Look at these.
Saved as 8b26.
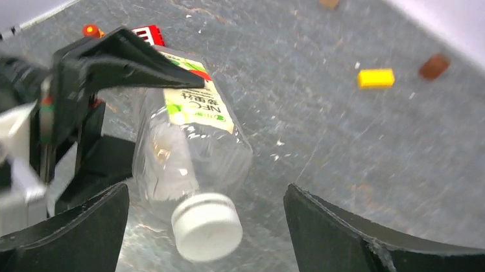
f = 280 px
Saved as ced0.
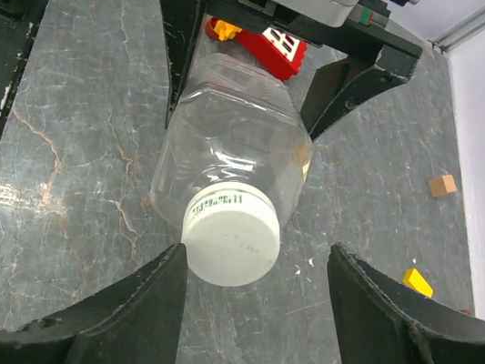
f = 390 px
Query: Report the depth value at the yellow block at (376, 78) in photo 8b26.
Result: roughly 44.8 centimetres
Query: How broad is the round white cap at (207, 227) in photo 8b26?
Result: roughly 3.9 centimetres
